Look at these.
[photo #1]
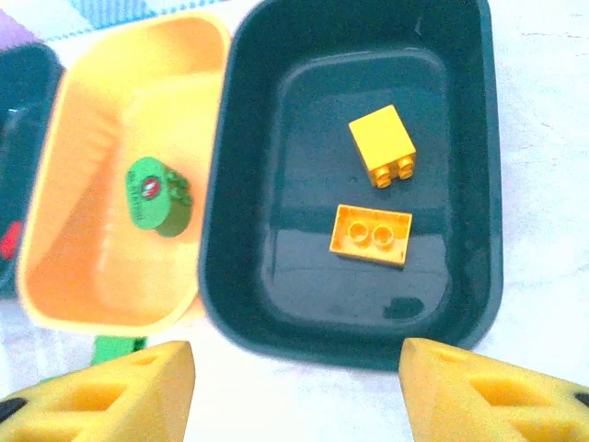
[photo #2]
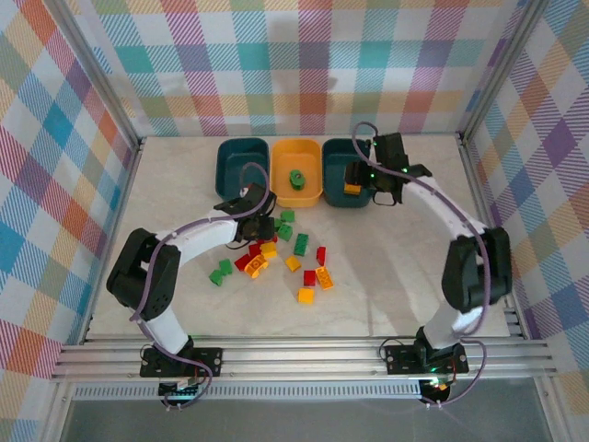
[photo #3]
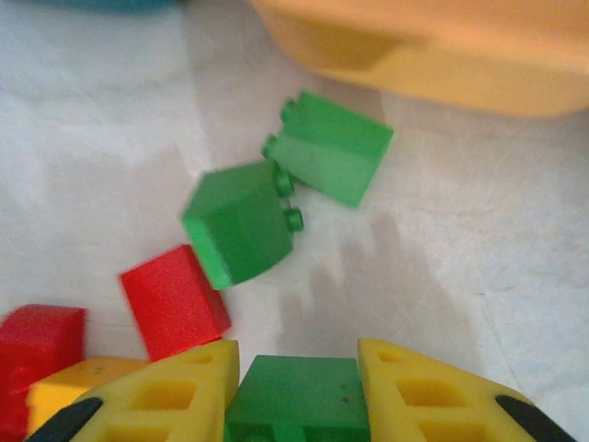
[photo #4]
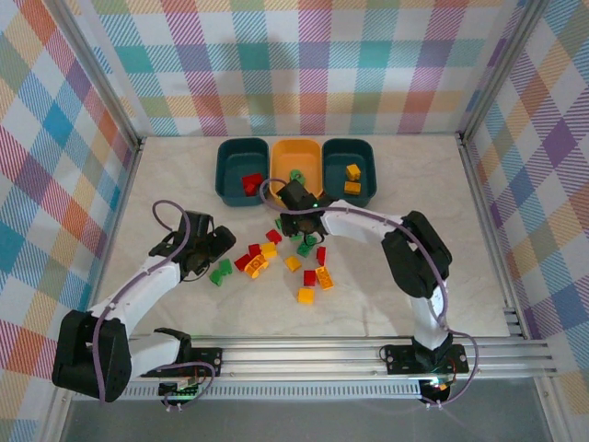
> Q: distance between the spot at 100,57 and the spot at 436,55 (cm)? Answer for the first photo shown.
About 28.1 centimeters.
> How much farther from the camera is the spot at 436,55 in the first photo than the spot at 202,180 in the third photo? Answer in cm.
13.7 centimeters.
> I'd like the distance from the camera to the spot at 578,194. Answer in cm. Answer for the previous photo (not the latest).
About 13.2 centimeters.
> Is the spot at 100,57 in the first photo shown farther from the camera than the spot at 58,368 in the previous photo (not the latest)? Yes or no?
Yes.
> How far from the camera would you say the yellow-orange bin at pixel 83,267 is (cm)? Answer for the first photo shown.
About 31.2 centimeters.
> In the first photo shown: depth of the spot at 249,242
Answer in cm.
About 26.5 centimeters.
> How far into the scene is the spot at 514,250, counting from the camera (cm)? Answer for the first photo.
About 22.9 centimeters.
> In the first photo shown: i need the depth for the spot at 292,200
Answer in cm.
About 28.1 centimeters.
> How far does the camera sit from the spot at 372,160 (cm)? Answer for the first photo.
About 23.6 centimeters.
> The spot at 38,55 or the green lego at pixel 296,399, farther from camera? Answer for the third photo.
The spot at 38,55.
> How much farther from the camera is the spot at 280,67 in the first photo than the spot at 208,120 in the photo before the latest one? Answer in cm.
13.9 centimeters.
